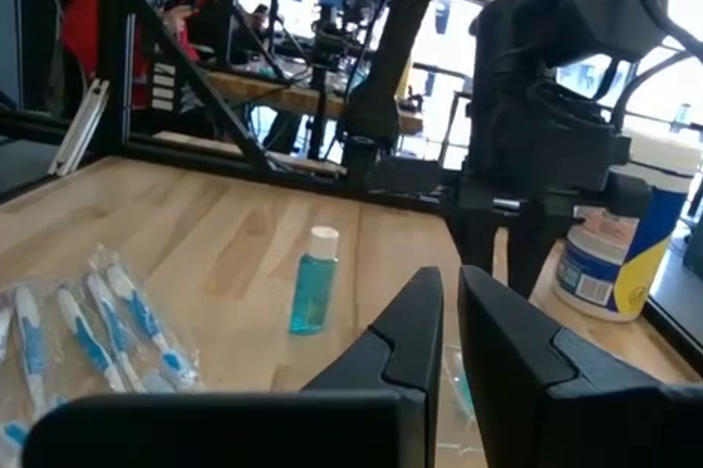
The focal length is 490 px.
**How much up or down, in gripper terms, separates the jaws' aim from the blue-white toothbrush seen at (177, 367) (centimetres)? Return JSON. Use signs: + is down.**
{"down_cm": 15.7}

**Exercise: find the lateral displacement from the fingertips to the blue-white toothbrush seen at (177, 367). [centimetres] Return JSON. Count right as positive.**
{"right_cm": -16.7}

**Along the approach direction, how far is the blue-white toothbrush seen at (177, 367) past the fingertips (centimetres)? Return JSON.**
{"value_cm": 17.1}

